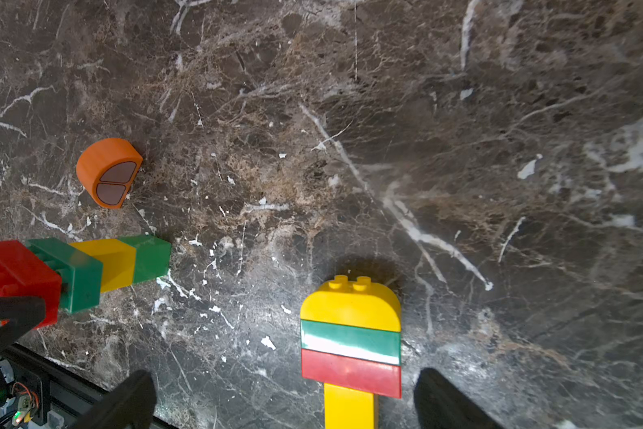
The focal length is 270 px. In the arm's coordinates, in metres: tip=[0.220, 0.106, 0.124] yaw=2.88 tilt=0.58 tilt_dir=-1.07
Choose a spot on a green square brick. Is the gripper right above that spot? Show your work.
Green square brick: at (78, 269)
Going straight down, the gripper lands at: (342, 307)
Gap right in the image ≈ -0.167 m
Gap up in the image ≈ 0.018 m
Image right, in the arm's axes = (cos(yaw), sin(yaw)) = (cos(2.88), sin(2.88)) = (-0.966, 0.259)
Image up, in the arm's axes = (-sin(yaw), cos(yaw)) = (-0.259, -0.966)
Move = gap right · image right + gap up · image up = -0.167 · (-0.966, 0.259) + 0.018 · (-0.259, -0.966) = (0.157, -0.061) m
New position = tip + move = (0.220, 0.106) + (0.157, -0.061) = (0.377, 0.045) m
Distance to move = √(0.157² + (-0.061)²) = 0.168 m
Lined up (within 0.02 m)? 0.168 ≥ 0.02, so no
